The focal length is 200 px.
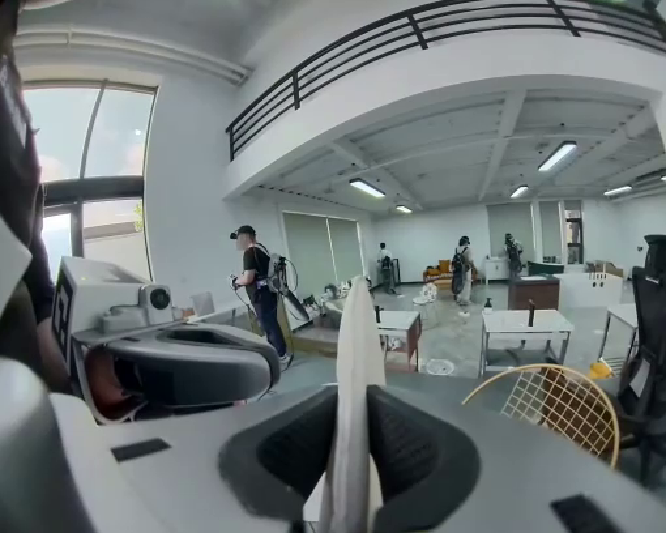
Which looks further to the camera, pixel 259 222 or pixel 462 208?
pixel 462 208

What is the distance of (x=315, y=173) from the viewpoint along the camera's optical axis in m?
3.294

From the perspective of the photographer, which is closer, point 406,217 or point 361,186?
point 361,186

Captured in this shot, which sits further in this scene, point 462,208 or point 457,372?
point 462,208

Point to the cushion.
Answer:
(357, 348)

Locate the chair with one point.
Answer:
[560, 405]

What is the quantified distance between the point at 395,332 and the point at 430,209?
539.8 cm

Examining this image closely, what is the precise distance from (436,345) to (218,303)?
335.9cm

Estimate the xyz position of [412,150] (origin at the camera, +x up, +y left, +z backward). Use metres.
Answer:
(1.808, -1.176, -2.701)

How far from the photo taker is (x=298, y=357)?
232.1 centimetres

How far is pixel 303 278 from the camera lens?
4.556m

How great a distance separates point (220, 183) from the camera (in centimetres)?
296.4

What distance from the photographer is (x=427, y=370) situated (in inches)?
63.89

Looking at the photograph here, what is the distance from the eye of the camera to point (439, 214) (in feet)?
18.613

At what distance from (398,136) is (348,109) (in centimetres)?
107.7

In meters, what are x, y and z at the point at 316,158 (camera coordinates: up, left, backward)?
(1.606, 0.258, -2.788)

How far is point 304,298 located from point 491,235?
5972 millimetres

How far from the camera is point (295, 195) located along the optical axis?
435.7 cm

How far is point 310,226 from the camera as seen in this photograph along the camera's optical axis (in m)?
4.839
